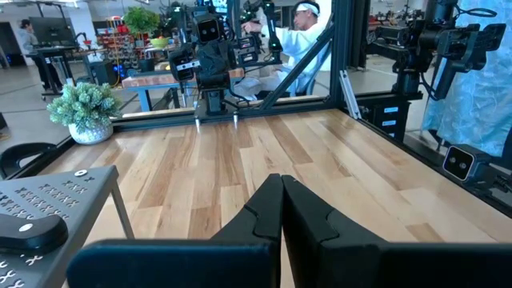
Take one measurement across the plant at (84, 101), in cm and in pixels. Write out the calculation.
Real size ~ 11.4 cm
Opposite edges: (84, 83), (84, 131)
Apparent size = 131 - 83 = 48 px
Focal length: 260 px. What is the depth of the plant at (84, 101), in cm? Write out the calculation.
Depth = focal length * real size / apparent size = 260 * 11.4 / 48 = 61.8 cm
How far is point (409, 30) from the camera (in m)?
0.69
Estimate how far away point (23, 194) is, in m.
0.19
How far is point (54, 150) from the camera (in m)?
0.59
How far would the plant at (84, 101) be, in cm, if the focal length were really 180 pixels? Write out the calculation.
Depth = focal length * real size / apparent size = 180 * 11.4 / 48 = 42.8 cm
